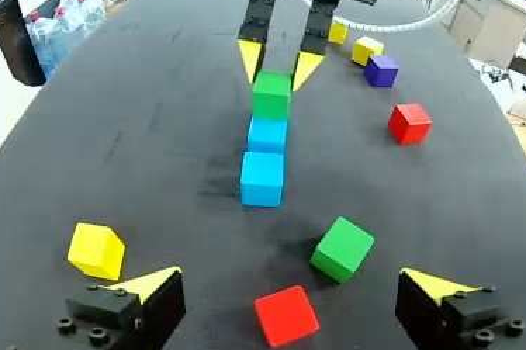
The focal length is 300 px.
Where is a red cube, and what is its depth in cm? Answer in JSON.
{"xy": [286, 316], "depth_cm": 15.3}
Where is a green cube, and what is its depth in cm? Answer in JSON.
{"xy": [346, 243], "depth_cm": 18.6}
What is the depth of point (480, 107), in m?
0.36
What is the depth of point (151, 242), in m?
0.20
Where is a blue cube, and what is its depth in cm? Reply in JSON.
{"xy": [262, 169], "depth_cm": 21.7}
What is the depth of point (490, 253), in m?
0.22
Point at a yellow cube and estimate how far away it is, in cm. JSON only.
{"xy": [96, 253], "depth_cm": 16.0}
